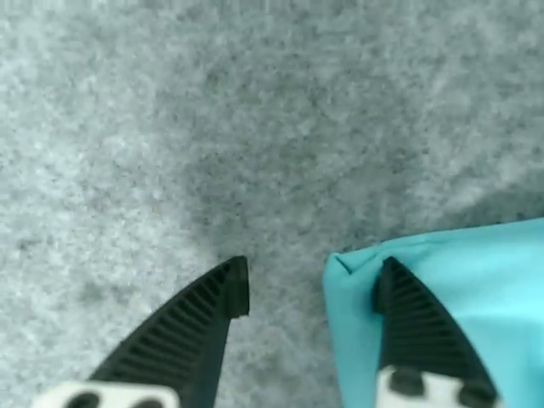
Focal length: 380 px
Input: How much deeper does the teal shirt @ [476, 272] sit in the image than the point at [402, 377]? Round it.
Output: Approx. 4 cm
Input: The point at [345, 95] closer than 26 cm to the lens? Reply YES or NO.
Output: YES
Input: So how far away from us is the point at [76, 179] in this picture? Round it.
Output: Approx. 11 cm
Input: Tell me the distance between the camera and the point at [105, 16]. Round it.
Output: Approx. 10 cm
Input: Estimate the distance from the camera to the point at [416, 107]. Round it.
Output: Approx. 11 cm
